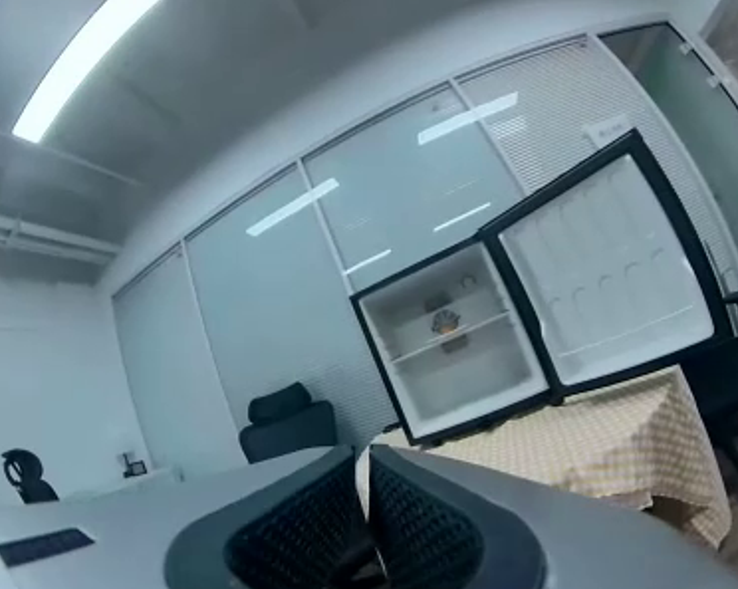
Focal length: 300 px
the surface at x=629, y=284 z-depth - 0.50m
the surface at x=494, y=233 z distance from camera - 0.69m
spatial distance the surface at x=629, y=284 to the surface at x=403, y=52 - 2.04m
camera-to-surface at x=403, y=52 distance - 1.72m
